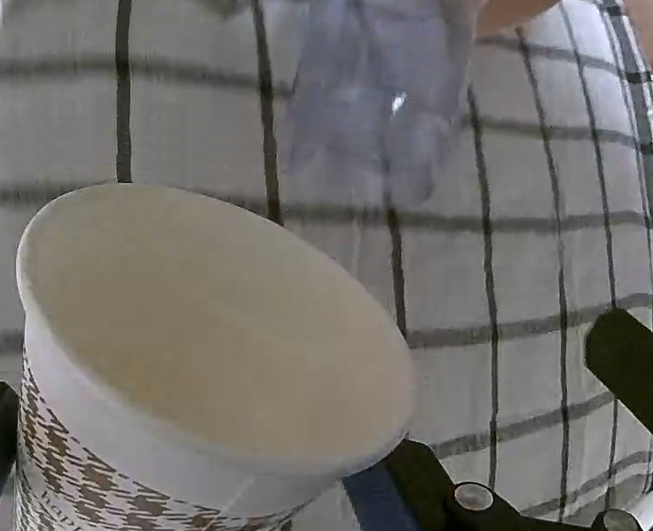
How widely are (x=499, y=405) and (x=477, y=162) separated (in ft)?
0.404

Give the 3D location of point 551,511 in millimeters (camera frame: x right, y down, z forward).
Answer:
(146, 144, 289)

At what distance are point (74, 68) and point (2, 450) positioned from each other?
0.507 feet

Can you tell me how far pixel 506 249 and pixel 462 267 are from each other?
0.111ft

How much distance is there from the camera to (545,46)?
1.043 feet

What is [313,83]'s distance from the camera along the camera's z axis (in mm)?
187

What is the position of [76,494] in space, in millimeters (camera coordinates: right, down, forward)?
(-38, 37, 75)

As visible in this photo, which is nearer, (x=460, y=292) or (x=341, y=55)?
(x=341, y=55)

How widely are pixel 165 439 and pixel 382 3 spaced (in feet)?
0.574

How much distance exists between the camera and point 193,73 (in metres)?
0.208

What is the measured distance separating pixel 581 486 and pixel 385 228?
0.219 meters

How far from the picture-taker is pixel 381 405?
3.30 inches

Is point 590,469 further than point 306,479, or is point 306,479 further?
point 590,469

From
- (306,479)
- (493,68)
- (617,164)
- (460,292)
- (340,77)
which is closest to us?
(306,479)

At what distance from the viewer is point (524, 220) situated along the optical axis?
0.288 meters

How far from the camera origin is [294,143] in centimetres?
20.7

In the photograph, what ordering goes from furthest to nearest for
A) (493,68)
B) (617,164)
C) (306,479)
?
(617,164) → (493,68) → (306,479)

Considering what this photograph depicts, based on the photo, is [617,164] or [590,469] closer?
[590,469]

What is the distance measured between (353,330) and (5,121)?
0.158 meters

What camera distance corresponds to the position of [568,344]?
299 millimetres

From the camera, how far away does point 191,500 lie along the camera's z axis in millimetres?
70

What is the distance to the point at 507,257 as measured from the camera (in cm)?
27.8

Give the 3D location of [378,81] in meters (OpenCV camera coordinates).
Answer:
(0.020, -0.062, 0.179)
